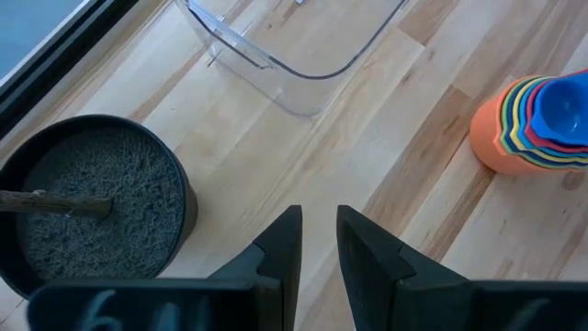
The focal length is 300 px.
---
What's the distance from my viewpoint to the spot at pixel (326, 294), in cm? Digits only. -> 27.1
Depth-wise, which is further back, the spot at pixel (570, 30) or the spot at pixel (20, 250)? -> spot at pixel (570, 30)
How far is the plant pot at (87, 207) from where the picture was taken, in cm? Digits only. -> 17.7
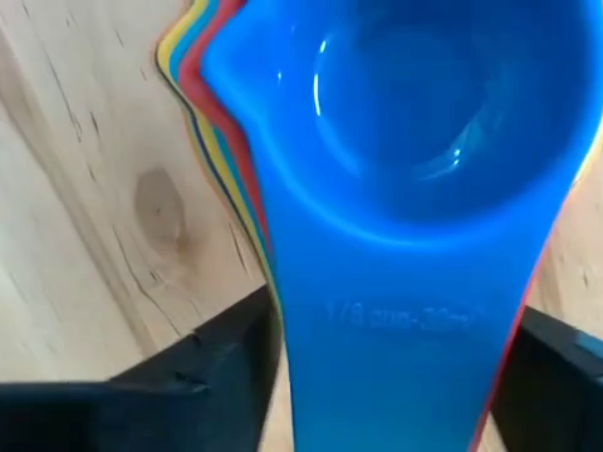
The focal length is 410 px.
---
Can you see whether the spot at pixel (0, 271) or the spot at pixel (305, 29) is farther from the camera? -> spot at pixel (0, 271)
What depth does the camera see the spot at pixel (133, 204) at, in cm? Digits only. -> 14.3
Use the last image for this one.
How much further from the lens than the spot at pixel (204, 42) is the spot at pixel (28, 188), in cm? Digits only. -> 8.3
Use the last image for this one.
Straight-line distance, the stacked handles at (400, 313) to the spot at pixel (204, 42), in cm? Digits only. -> 5.2
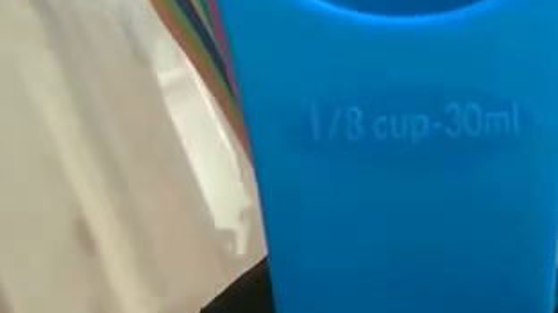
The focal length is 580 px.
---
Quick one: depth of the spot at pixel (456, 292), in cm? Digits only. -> 6.8
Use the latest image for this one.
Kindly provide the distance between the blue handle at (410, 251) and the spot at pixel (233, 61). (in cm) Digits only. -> 3.0
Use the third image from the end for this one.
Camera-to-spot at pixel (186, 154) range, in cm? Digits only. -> 29.0
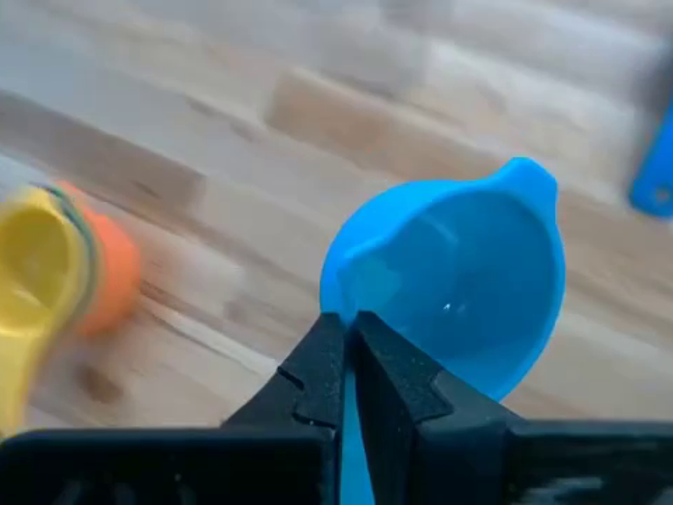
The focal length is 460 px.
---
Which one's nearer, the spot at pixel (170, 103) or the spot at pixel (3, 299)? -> spot at pixel (3, 299)
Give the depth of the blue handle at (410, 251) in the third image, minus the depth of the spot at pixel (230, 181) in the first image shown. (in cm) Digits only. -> -22.0
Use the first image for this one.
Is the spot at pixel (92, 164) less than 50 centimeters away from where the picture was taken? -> Yes.
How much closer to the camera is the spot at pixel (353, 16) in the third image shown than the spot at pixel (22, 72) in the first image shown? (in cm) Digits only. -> 21.6
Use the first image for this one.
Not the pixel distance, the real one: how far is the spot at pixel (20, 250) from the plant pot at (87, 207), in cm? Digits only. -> 6.3
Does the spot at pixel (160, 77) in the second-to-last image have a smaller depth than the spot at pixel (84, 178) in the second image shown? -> No.
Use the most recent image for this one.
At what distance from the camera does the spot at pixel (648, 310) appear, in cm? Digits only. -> 26.3
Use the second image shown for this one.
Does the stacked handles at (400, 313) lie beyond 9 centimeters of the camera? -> No.
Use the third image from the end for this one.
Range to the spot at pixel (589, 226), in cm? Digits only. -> 13.0
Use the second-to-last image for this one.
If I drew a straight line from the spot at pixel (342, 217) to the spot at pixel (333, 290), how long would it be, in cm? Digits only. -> 1.0
